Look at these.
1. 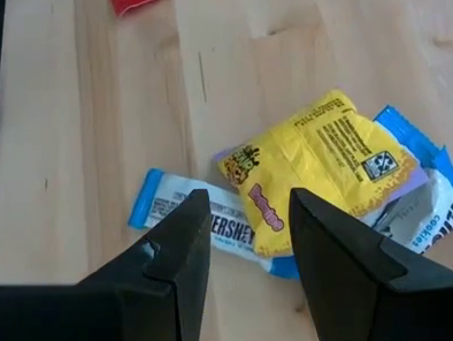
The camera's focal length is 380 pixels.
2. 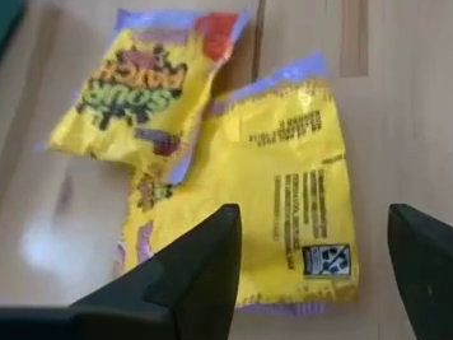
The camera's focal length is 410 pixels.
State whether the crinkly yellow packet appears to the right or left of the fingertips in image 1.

right

